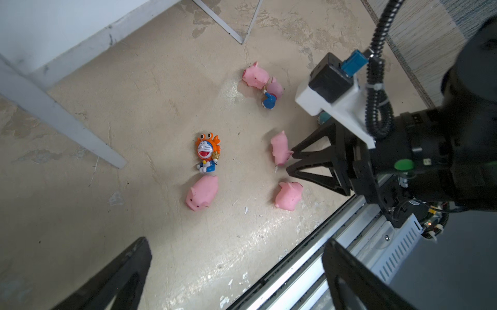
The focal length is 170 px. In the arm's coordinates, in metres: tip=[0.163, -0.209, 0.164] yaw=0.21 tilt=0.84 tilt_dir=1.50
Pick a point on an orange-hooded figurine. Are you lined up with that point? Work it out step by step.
Orange-hooded figurine: pixel (206, 151)
Where the gripper would land if lowered straight down: (203, 228)
Gap right in the image ≈ -0.005 m
Gap up in the image ≈ 0.092 m
Image right, in the arm's axes = (cos(yaw), sin(yaw)) = (cos(0.21), sin(0.21)) = (0.978, 0.208)
Image up, in the arm's axes = (-sin(yaw), cos(yaw)) = (-0.208, 0.978)
Move = gap right × image right + gap up × image up = -0.005 × (0.978, 0.208) + 0.092 × (-0.208, 0.978) = (-0.024, 0.089) m
Target = tip + move = (0.163, -0.209) + (-0.024, 0.089) = (0.139, -0.120) m
Distance to move = √((-0.024)² + 0.089²) = 0.092 m
Lined up (within 0.02 m)? 0.092 ≥ 0.02, so no
